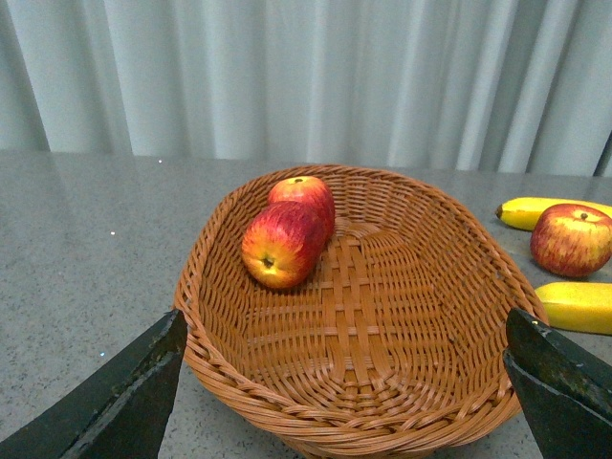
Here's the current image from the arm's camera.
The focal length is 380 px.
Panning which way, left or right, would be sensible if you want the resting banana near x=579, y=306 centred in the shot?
right
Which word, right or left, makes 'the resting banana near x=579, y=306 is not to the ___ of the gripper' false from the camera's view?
right
